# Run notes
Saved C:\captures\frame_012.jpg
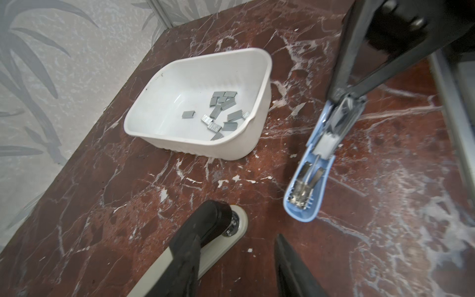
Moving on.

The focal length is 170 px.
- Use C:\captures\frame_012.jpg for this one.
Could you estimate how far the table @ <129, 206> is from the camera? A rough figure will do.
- 282 millimetres
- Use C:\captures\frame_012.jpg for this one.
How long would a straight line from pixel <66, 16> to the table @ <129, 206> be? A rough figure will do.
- 533 millimetres
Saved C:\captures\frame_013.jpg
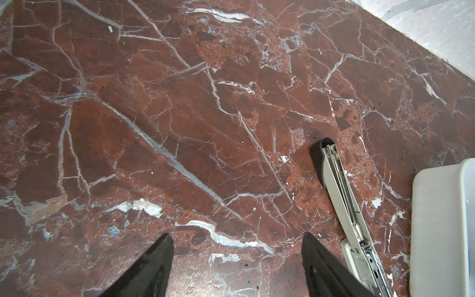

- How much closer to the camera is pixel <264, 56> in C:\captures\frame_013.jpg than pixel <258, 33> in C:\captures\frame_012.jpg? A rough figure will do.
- 128 millimetres
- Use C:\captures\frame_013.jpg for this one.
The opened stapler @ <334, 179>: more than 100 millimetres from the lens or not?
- yes
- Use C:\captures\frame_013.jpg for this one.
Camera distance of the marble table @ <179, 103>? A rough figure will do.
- 219 millimetres
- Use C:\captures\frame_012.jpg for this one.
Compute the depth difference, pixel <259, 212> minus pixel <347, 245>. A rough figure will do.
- 44 millimetres
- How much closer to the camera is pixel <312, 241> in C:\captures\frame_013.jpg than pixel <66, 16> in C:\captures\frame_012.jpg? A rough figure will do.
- 367 millimetres
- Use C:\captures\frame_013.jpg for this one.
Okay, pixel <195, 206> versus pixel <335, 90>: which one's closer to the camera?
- pixel <195, 206>
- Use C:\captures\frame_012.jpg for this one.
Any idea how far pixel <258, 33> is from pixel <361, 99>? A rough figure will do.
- 346 millimetres
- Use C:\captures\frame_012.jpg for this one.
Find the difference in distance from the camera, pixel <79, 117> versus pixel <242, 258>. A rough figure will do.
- 299 millimetres
